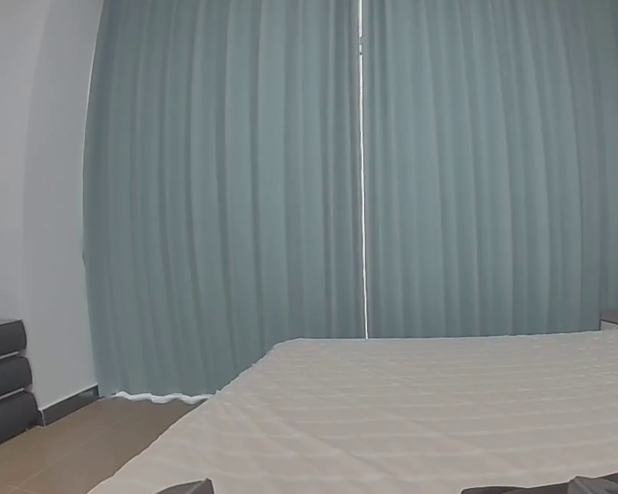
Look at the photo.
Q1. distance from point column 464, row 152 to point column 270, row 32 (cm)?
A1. 125.3 cm or so.

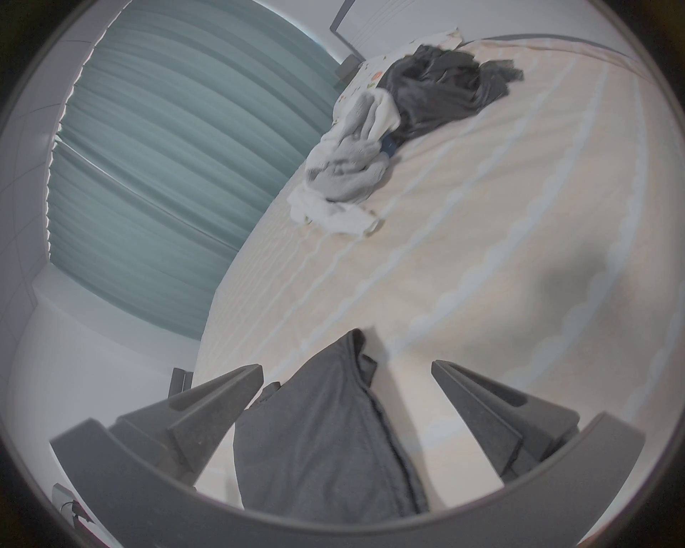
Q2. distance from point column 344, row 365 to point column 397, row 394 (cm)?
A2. 5.6 cm or so.

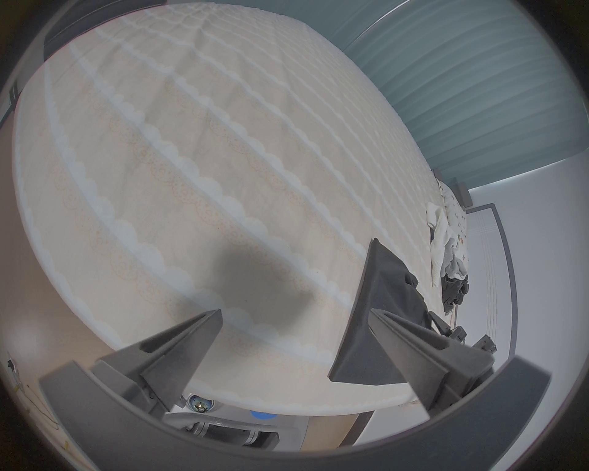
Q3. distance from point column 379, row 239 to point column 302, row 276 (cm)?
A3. 18.0 cm or so.

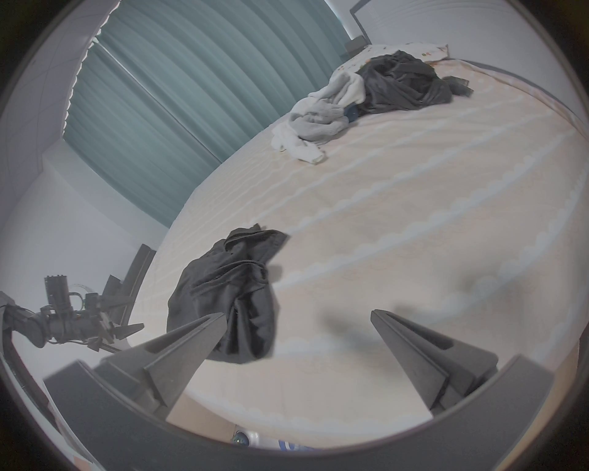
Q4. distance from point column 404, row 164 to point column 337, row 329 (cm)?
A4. 21.7 cm or so.

